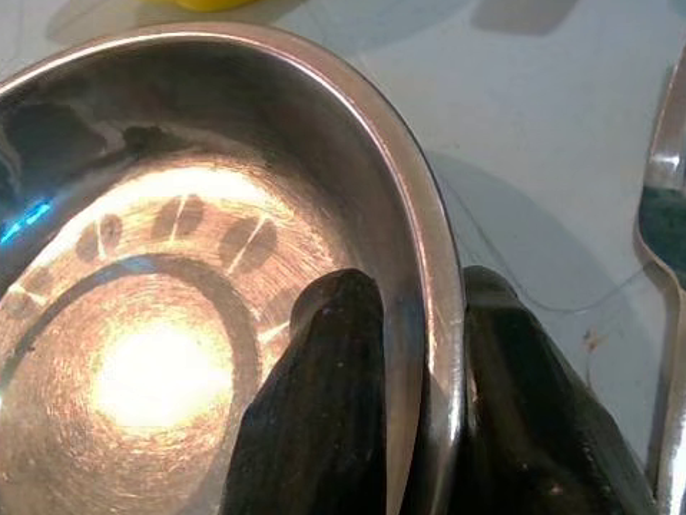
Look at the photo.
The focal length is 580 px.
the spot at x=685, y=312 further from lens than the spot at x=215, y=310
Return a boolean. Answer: false
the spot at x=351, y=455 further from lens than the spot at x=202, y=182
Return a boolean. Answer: false
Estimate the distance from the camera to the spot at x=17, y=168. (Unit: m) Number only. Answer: 0.156
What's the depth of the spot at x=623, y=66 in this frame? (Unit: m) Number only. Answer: 0.138
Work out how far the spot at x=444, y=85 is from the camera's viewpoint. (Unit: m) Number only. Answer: 0.158
